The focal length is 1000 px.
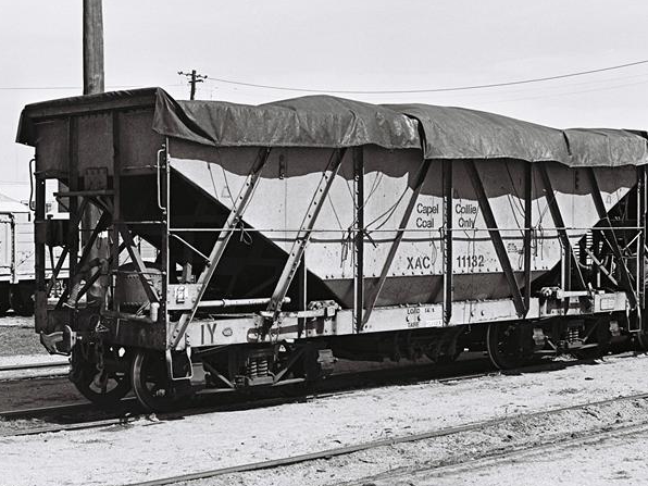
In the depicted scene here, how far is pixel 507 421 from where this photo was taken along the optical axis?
10775 mm

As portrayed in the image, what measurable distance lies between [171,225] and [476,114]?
4.63 meters

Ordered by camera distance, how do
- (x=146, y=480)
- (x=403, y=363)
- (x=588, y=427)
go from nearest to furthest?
(x=146, y=480) < (x=588, y=427) < (x=403, y=363)

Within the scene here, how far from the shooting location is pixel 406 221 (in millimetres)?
13042

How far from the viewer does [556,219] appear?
15123 mm

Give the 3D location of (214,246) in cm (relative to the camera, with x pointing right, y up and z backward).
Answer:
(-122, -4, -1115)

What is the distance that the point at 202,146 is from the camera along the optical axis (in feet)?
35.6

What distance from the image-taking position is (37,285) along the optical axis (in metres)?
12.2

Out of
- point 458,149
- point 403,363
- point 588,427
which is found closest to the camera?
point 588,427

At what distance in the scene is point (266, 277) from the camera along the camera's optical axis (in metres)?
12.7

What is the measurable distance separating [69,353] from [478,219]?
5886 millimetres

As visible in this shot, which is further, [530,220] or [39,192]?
[530,220]

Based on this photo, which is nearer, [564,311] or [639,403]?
[639,403]

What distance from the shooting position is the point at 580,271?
15598 mm

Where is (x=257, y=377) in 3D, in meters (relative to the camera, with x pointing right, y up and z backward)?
(-0.78, -1.58, -11.74)

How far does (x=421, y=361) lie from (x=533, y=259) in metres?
2.54

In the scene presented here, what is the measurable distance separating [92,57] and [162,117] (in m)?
5.48

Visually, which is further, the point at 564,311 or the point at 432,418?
the point at 564,311

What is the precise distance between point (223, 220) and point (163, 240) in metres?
1.55

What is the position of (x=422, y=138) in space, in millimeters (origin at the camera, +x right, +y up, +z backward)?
(1249, 1325, -12765)

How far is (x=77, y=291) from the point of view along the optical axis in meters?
12.2

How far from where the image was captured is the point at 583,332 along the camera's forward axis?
1612 centimetres

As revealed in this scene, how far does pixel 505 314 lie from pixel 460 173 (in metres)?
2.16
